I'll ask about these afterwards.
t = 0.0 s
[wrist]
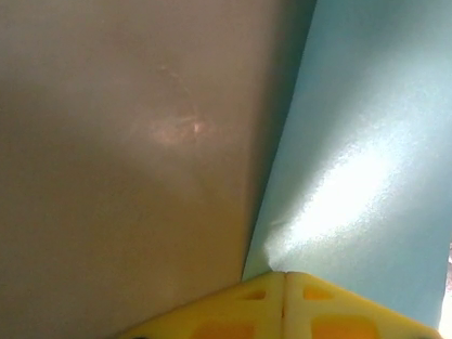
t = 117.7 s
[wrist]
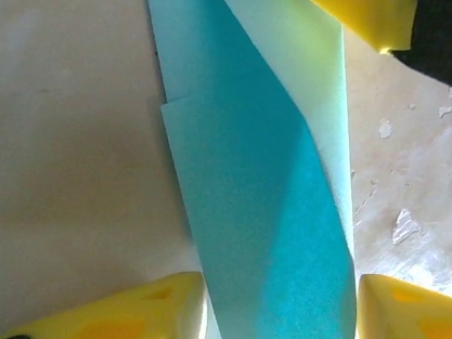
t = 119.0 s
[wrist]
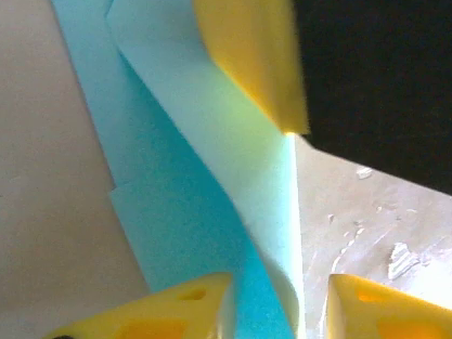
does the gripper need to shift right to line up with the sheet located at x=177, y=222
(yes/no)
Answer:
no
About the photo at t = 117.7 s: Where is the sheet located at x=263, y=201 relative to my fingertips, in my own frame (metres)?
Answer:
left: 0.00 meters, up: 0.02 meters, forward: 0.01 meters
